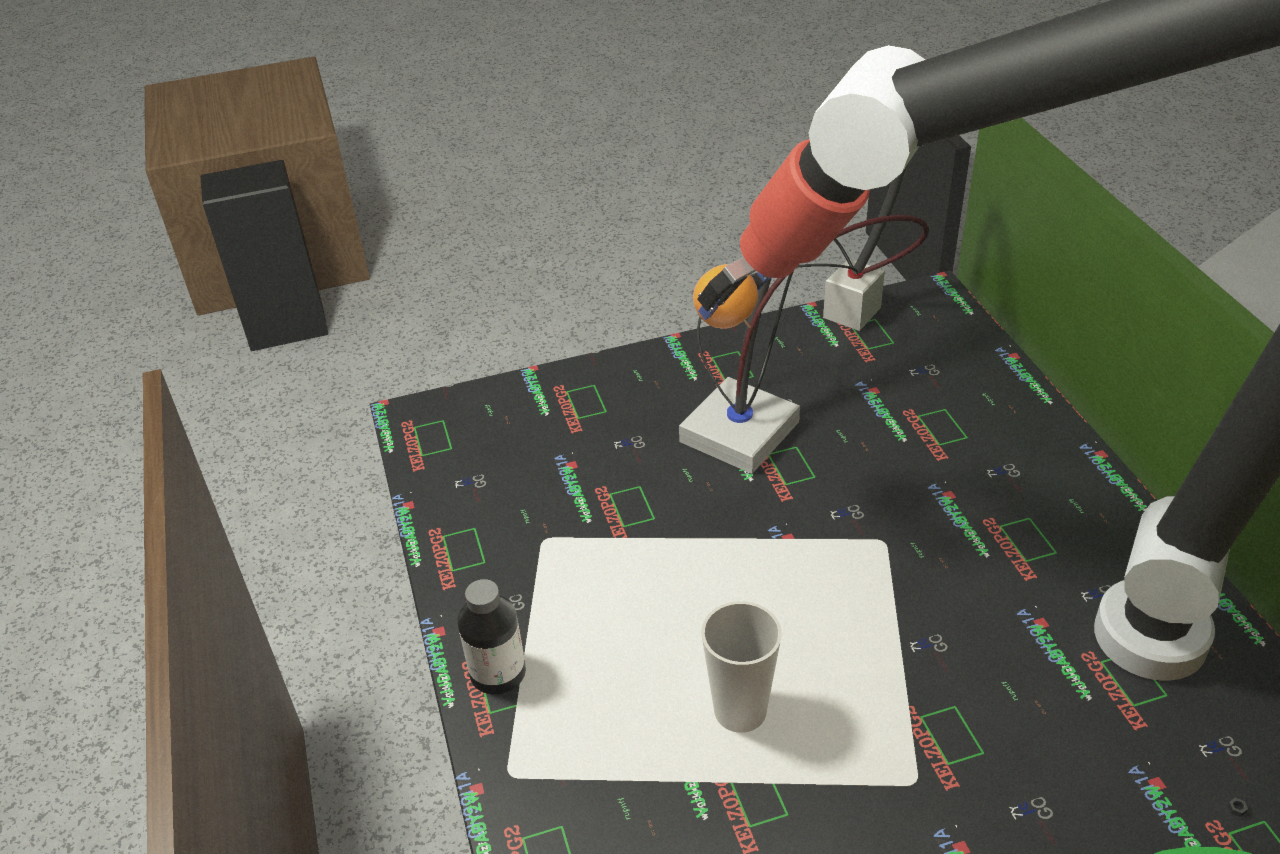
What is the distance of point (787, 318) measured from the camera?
1.588 meters

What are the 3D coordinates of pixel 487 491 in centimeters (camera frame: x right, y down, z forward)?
(-17.1, 7.2, 137.5)

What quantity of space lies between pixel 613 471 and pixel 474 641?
33.2cm

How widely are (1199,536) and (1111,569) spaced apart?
213mm

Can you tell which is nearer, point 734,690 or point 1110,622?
point 734,690

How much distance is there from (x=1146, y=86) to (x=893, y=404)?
7.463 ft

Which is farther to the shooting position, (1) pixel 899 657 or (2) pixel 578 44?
(2) pixel 578 44

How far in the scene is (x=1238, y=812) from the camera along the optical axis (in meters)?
1.036

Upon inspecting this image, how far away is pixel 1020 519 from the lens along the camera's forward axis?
1.305 meters

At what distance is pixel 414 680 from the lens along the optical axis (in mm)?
1927

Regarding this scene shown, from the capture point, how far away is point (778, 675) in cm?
116.9

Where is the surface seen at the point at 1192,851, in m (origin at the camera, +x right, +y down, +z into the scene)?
(0.451, 0.347, 1.001)

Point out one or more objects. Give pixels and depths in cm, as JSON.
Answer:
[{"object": "bottle", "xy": [491, 639], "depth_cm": 111.4}, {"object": "cup", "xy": [735, 680], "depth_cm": 105.9}]

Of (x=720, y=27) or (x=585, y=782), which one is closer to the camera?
(x=585, y=782)

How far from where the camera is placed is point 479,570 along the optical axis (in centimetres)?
128.7

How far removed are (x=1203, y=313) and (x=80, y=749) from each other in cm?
166.0

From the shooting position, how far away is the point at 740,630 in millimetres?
1109

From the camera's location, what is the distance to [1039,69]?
839mm
